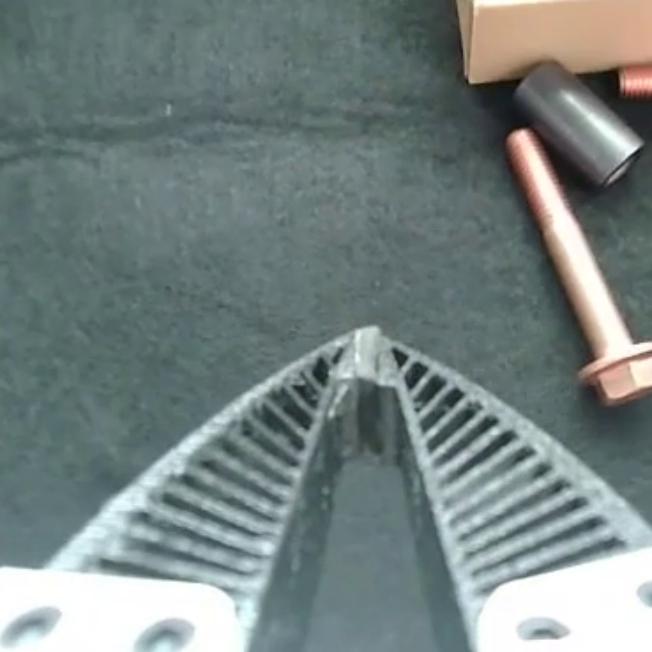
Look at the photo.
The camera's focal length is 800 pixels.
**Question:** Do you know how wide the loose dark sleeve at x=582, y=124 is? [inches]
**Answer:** 0.7 inches.

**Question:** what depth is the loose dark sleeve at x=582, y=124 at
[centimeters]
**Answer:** 21.7 centimeters.

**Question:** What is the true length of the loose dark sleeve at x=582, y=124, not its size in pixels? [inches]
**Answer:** 1.5 inches.

